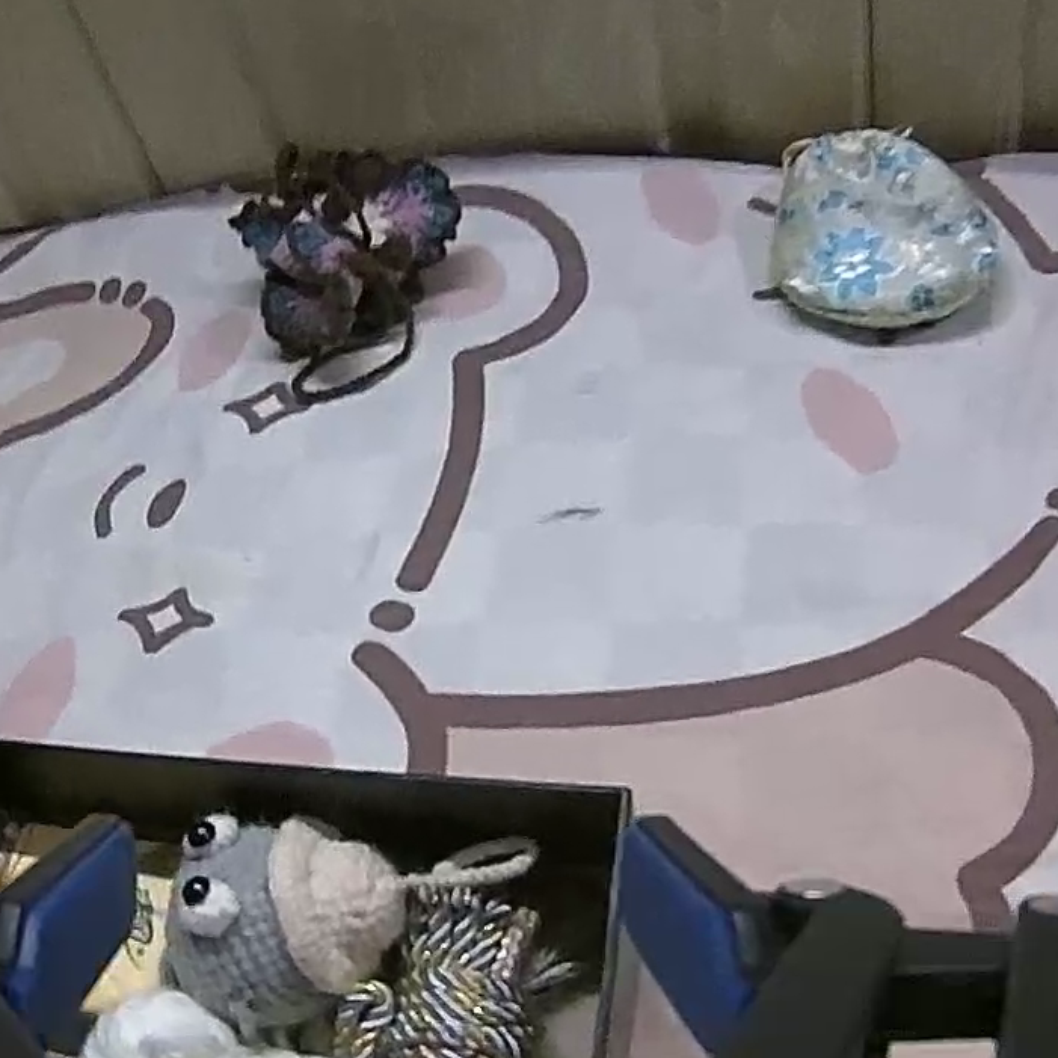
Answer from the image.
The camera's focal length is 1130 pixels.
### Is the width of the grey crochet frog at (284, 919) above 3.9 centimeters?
Yes.

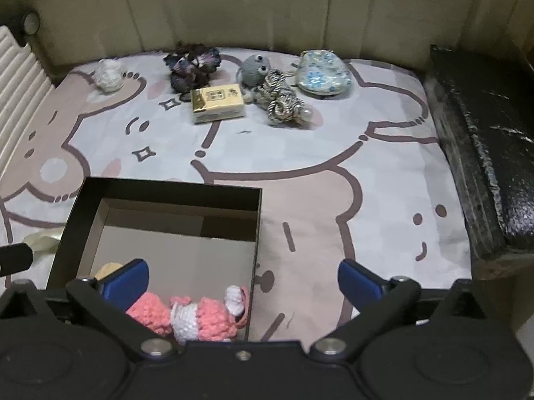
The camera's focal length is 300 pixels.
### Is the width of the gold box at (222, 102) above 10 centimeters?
No.

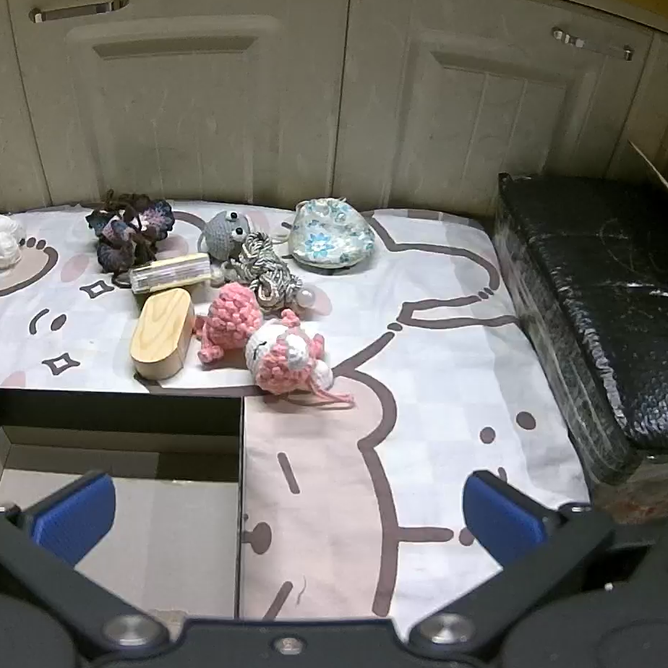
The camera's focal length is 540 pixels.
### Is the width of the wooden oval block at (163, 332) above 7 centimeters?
No.

